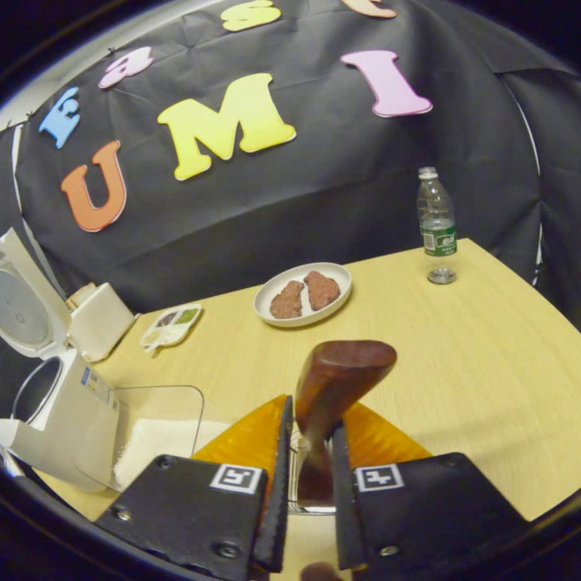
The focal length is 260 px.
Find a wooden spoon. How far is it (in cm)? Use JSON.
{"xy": [355, 369], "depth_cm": 7.5}
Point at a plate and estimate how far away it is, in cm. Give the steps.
Position in the image: (329, 269)
Edge pixels: (257, 312), (351, 277)
Size in the image = sqrt((351 - 257)**2 + (312 - 277)**2) = 100 px
True size ~ 20.6 cm
Depth = focal length * true size / size in the image = 260 * 20.6 / 100 = 53.6 cm
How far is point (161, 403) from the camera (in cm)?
35.5
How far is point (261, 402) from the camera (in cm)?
32.2
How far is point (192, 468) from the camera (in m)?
0.061
